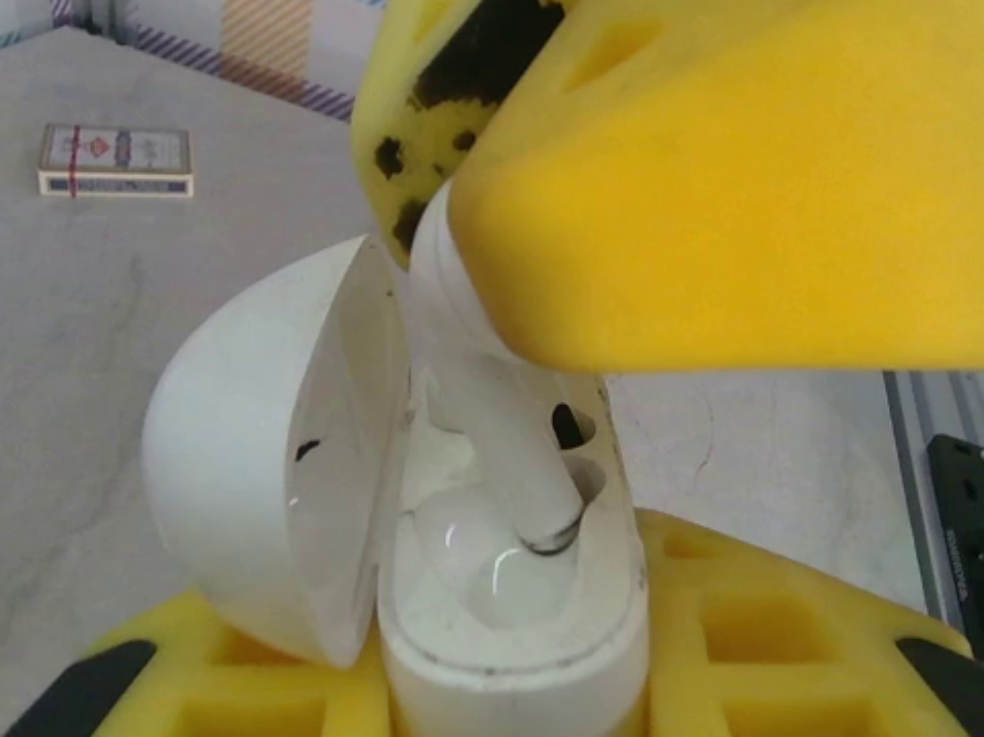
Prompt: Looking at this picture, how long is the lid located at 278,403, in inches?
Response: 1.1

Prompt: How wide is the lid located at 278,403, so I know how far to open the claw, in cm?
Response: 1.9

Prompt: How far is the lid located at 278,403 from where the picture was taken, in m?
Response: 0.053

